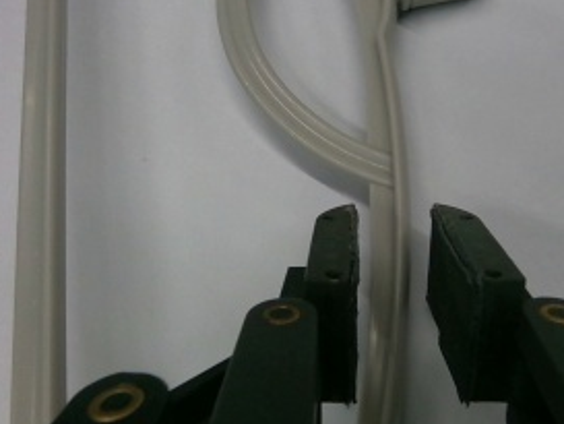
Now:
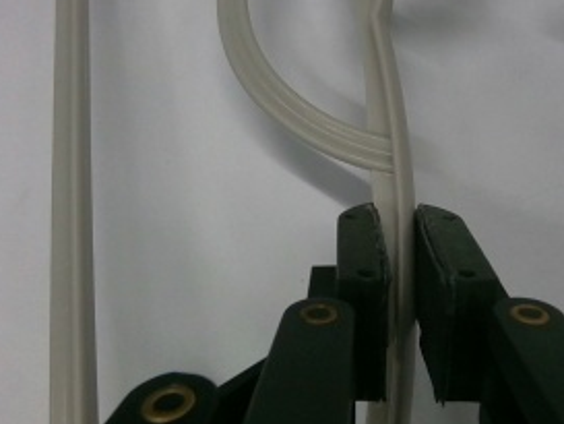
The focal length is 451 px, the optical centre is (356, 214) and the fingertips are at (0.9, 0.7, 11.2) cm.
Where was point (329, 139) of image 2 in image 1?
[331, 149]
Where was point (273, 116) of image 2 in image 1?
[271, 120]
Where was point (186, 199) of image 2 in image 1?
[167, 200]
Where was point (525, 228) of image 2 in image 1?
[536, 231]
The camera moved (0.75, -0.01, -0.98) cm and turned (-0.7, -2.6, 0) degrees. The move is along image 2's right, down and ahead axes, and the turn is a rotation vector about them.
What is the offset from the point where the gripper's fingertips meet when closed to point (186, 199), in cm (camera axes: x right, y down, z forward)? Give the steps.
Match in image 1: (167, 200)
Lens distortion: small
Corrected for the turn = (167, 200) rotated by (0.7, 2.6, 0) degrees = (191, 195)
Shift in x = 191 - 186 = 5 px, too small to triangulate
Estimated depth: about 14.1 cm
Right of the camera = (x - centre x) * depth / focal length = (186 - 356) * 14.1 / 451 = -5.3 cm
Down from the camera = (y - centre y) * depth / focal length = (199 - 214) * 14.1 / 451 = -0.5 cm
Offset = (right, down, depth) - fingertips = (-5.3, -0.5, 14.1) - (0.9, 0.7, 11.2) = (-6.2, -1.2, 2.9) cm
Is that point where the fingertips would close? no
